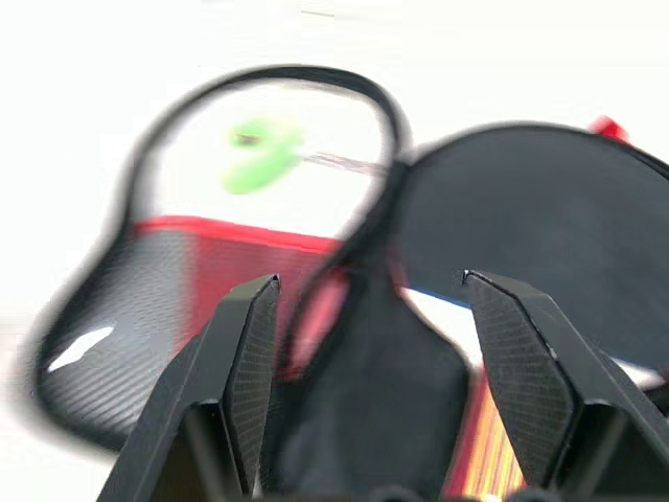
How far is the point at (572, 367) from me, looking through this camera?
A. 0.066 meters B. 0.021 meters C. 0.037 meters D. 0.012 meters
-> A. 0.066 meters
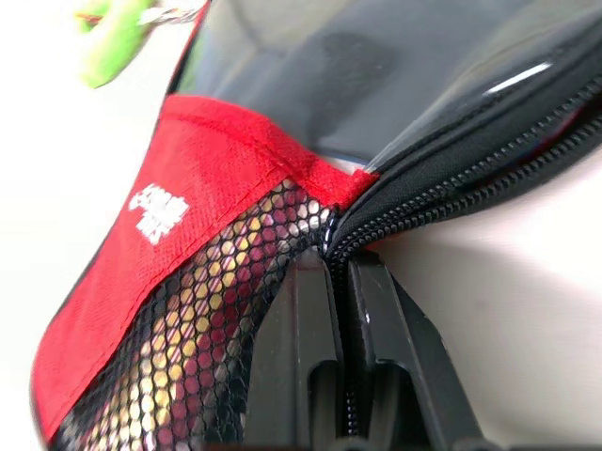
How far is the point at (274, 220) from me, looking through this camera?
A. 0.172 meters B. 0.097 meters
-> B. 0.097 meters
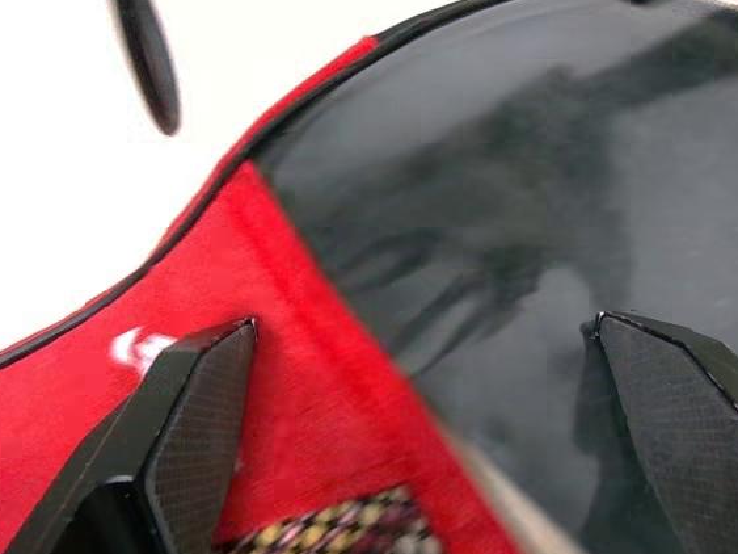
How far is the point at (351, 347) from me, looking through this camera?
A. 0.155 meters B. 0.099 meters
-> B. 0.099 meters
